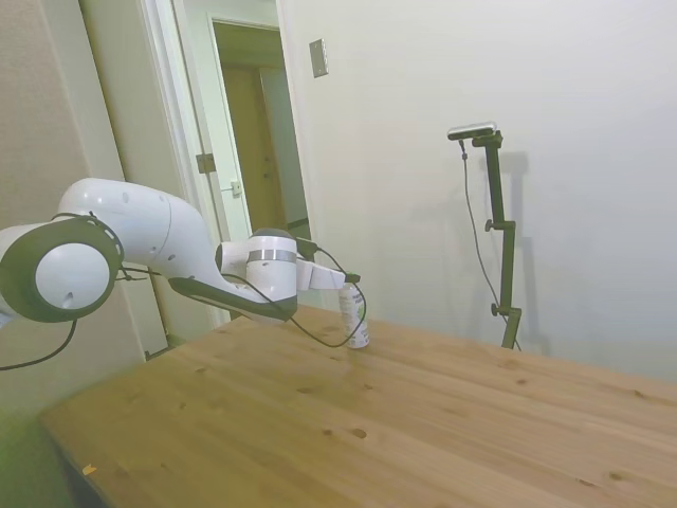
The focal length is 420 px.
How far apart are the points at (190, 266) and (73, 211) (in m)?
0.166
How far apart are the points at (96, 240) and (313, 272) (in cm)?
47.3
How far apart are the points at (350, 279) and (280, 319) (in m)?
0.286
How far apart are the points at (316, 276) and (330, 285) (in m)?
0.036
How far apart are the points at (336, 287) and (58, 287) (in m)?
0.550
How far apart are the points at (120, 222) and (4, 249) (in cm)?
12.2
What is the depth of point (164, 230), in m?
0.566
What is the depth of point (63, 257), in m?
0.420
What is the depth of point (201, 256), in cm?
62.3
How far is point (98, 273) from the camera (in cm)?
44.6
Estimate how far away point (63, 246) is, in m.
0.424
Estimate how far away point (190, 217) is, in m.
0.607
